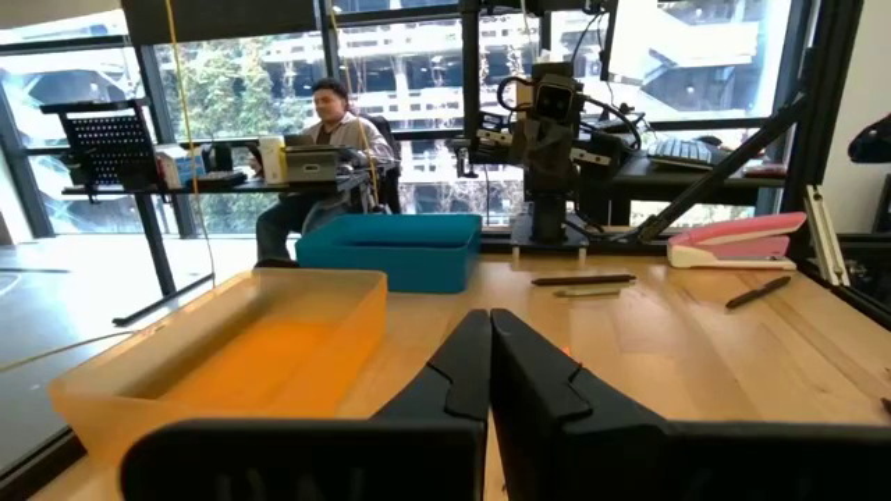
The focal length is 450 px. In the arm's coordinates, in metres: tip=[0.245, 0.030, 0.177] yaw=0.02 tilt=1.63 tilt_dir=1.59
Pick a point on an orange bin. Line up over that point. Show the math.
Orange bin: pixel (258, 354)
Where the gripper would land: below the picture
Error right in the picture ≈ -0.222 m
Error up in the picture ≈ 0.336 m
Picture right, in the arm's axes = (cos(yaw), sin(yaw)) = (cos(0.02), sin(0.02)) = (1.000, 0.020)
Picture up, in the arm's axes = (-sin(yaw), cos(yaw)) = (-0.020, 1.000)
Move = error right * picture right + error up * picture up = -0.222 * (1.000, 0.020) + 0.336 * (-0.020, 1.000) = (-0.229, 0.332) m
New position = tip + move = (0.245, 0.030) + (-0.229, 0.332) = (0.016, 0.362) m
Length of the move = sqrt((-0.229)^2 + 0.332^2) = 0.403 m
Lined up before the move (within 0.02 m)? 0.403 >= 0.02, so no
